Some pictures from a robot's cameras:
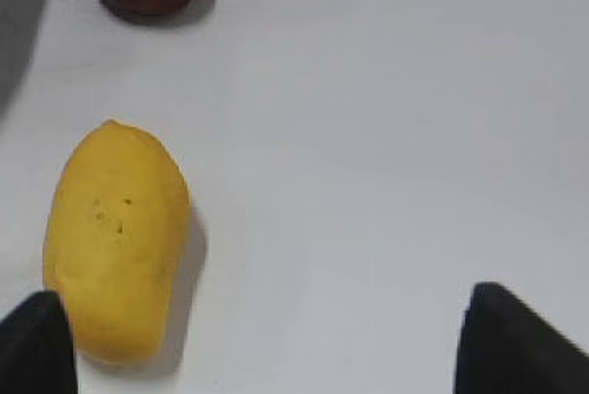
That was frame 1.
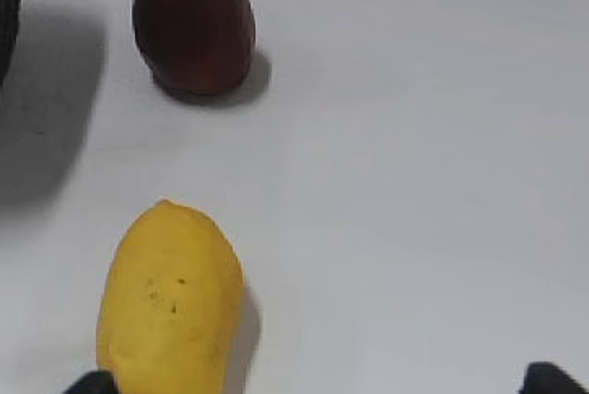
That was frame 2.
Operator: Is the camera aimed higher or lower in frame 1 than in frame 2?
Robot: lower
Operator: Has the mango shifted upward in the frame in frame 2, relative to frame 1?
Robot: no
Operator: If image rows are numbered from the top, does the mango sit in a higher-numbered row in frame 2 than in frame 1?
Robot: yes
